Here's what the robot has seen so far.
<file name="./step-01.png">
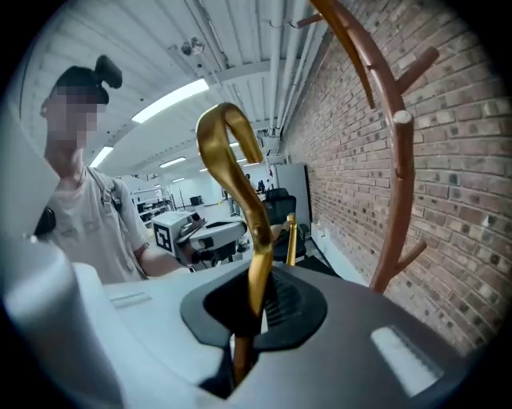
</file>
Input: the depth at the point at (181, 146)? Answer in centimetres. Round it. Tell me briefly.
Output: Close to 324 centimetres.
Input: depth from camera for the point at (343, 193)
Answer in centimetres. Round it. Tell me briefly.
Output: Around 102 centimetres.
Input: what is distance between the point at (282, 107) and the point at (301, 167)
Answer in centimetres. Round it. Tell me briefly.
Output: Looks like 106 centimetres.
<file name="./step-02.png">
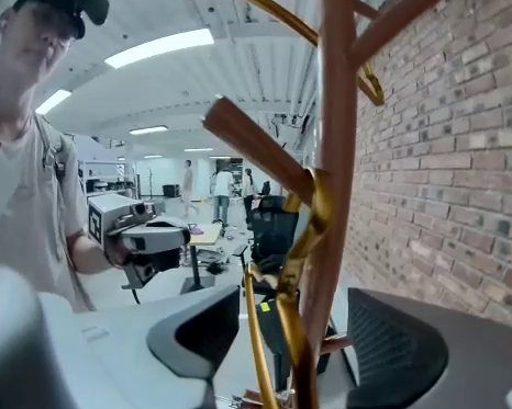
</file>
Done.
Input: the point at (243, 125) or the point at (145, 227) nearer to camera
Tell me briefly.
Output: The point at (243, 125) is closer to the camera.
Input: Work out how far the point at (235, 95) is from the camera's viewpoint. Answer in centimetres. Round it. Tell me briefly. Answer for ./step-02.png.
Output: Roughly 283 centimetres.
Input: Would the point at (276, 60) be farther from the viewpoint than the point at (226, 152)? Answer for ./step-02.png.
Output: no
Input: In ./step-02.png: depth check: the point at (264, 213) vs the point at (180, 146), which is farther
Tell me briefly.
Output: My answer is the point at (180, 146).
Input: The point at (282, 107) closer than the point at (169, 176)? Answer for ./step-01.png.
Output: yes
